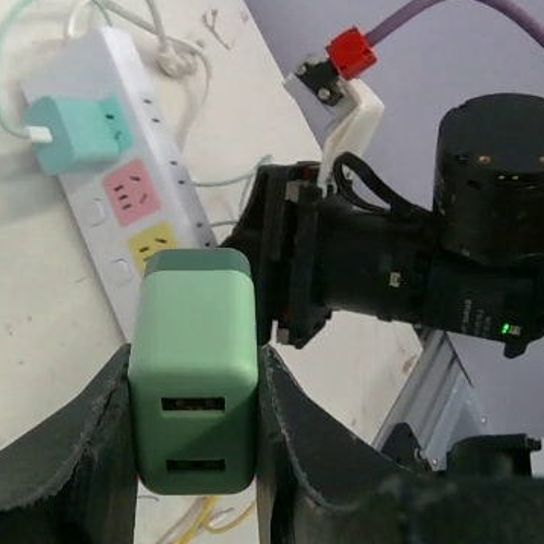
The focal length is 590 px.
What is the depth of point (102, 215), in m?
0.377
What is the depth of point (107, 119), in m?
0.362
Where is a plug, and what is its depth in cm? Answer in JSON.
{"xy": [79, 134], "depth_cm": 34.2}
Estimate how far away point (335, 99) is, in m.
0.296
